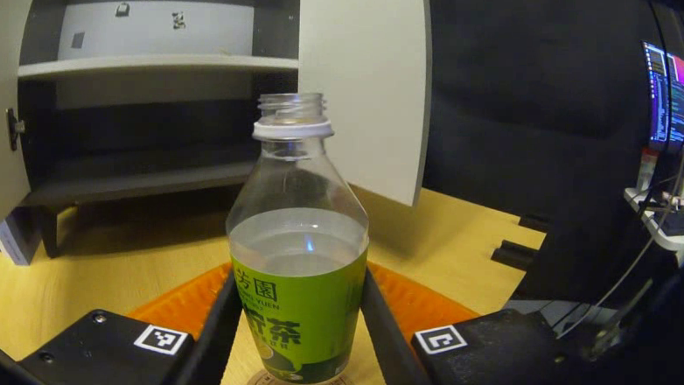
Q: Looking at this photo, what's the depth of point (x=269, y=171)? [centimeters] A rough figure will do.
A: Its depth is about 11 cm.
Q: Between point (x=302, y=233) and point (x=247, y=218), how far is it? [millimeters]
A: 23 mm or so.
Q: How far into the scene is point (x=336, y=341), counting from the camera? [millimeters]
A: 127 mm.
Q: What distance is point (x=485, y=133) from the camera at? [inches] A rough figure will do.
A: Approximately 41 in.
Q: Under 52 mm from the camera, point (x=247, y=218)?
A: No
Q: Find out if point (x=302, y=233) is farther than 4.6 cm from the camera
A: Yes
